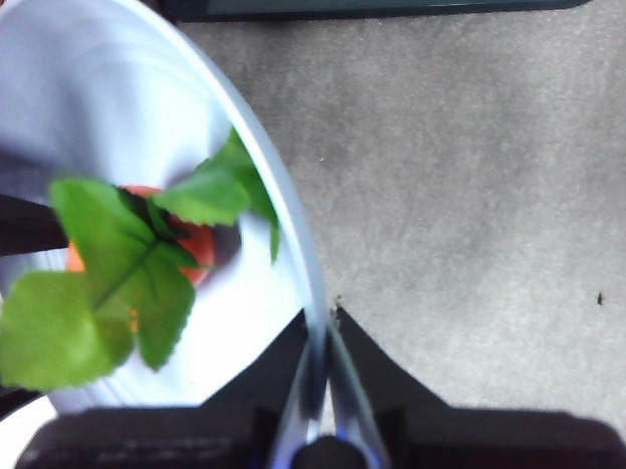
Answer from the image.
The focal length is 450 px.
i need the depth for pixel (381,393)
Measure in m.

It's 0.084m away.

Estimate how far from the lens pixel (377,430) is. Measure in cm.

Approximately 7.3cm.

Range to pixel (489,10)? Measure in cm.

The camera is 21.6cm from pixel (489,10).

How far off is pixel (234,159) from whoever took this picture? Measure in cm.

Depth: 13.7cm.

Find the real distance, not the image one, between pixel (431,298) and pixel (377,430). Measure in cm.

Estimated: 16.7cm.

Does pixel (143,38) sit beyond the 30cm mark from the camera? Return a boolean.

false

